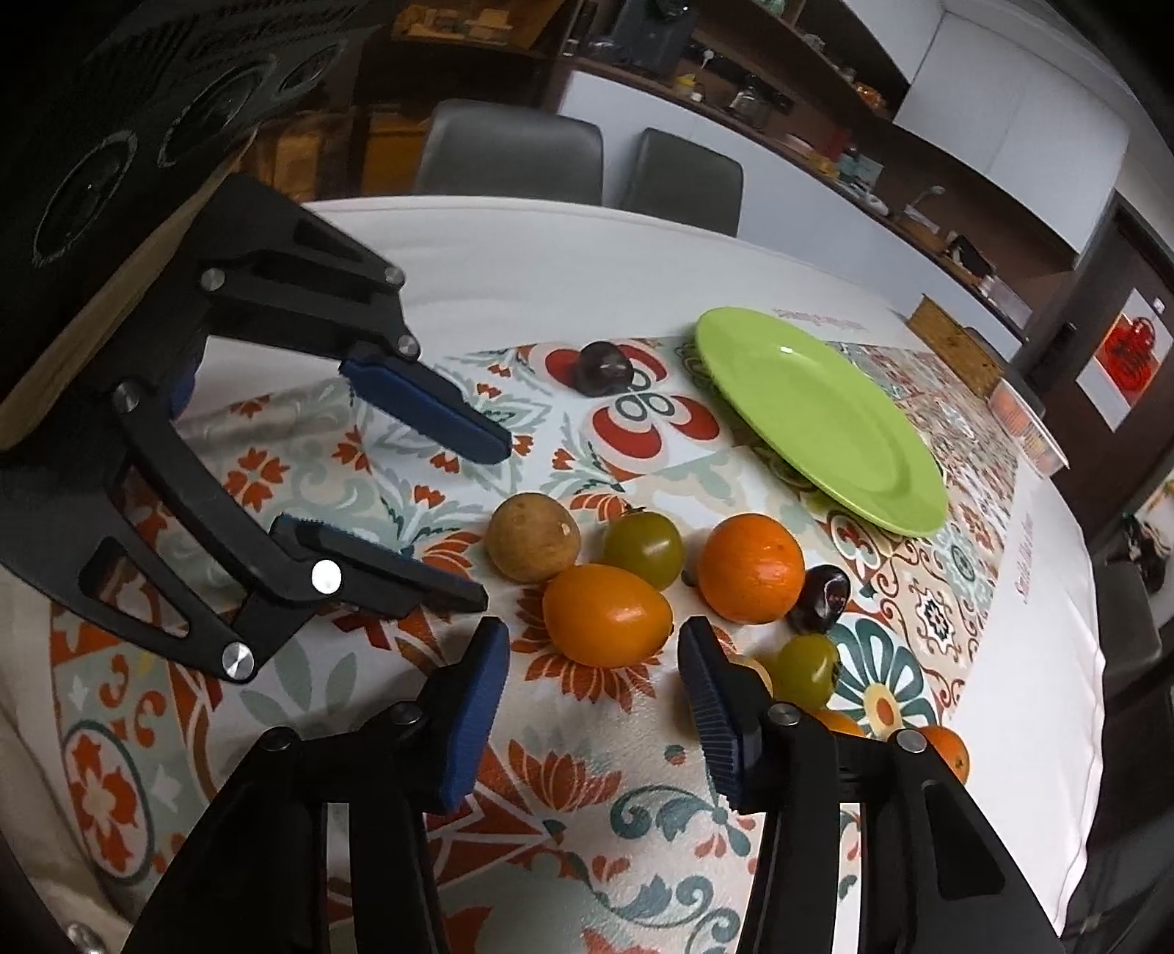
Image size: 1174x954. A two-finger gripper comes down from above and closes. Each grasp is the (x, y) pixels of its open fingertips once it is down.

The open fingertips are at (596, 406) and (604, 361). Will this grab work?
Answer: Yes

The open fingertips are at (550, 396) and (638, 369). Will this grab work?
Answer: Yes

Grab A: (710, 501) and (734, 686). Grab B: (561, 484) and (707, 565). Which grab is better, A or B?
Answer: A

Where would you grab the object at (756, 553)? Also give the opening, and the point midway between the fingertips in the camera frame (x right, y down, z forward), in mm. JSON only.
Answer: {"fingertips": [[680, 527], [788, 647]], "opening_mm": 62, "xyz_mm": [52, 30, 161]}

